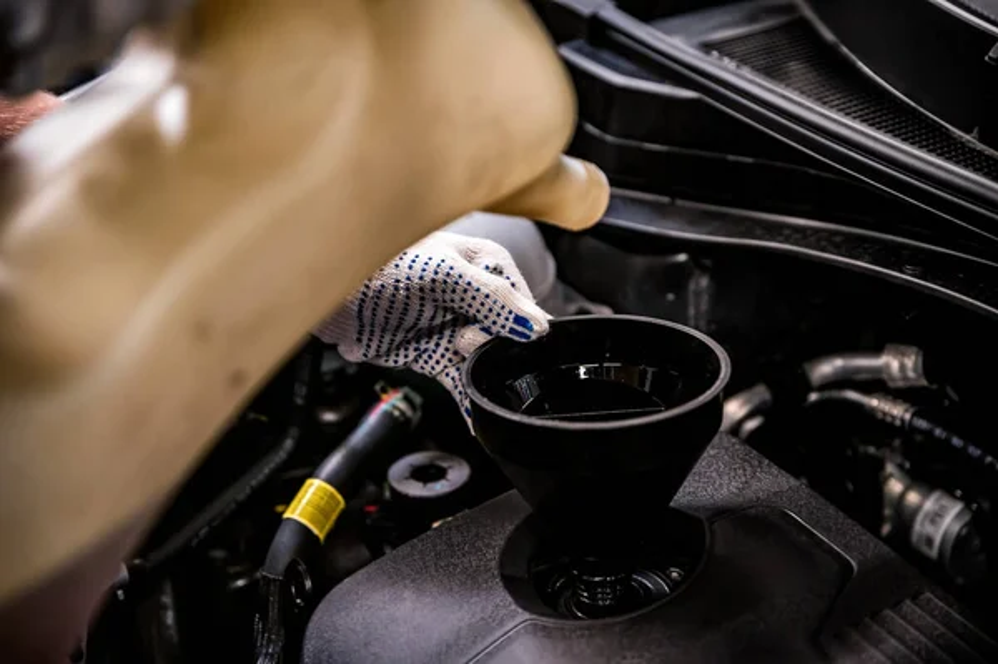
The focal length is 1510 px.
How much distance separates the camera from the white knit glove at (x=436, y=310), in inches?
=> about 33.2 inches
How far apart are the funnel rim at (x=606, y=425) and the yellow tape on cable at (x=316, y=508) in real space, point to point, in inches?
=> about 11.4 inches
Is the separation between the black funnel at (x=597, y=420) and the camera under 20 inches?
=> nope
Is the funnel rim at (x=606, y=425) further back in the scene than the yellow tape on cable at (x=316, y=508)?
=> nope
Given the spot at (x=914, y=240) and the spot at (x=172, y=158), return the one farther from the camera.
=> the spot at (x=914, y=240)
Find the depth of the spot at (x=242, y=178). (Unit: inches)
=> about 22.2 inches
